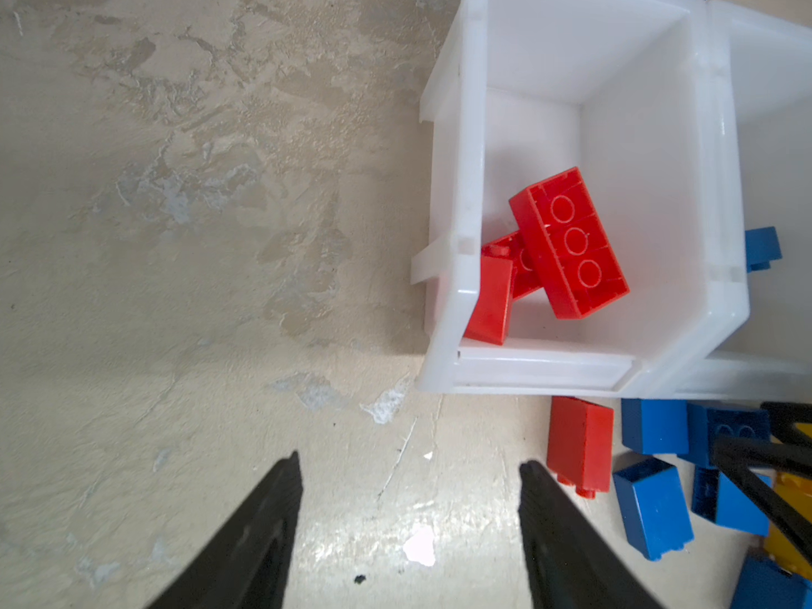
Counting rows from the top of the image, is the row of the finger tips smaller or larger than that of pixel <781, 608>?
smaller

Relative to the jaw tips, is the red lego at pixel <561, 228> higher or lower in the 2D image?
higher

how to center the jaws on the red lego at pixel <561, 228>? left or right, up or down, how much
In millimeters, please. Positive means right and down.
(76, -22)

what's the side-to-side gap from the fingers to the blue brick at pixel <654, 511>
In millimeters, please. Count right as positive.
136

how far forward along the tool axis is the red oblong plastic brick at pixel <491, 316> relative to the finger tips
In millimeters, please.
90

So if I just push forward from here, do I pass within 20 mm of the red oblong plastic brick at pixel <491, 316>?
no

